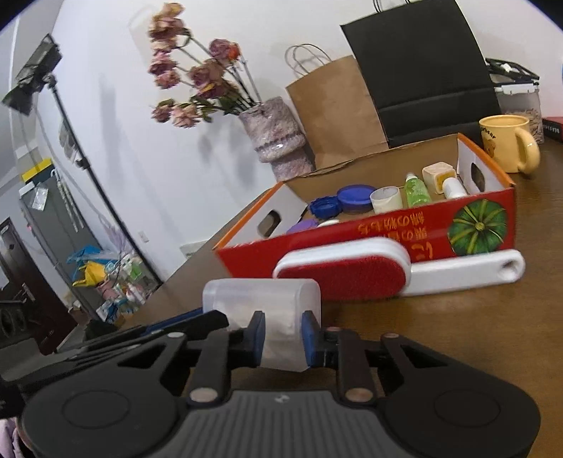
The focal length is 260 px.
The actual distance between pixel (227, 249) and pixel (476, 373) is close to 27.8 cm.
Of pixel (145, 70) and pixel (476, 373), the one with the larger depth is pixel (145, 70).
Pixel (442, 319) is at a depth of 16.9 cm.
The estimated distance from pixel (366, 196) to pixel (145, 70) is 99.5 cm.
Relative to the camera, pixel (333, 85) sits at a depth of 53.3 cm.
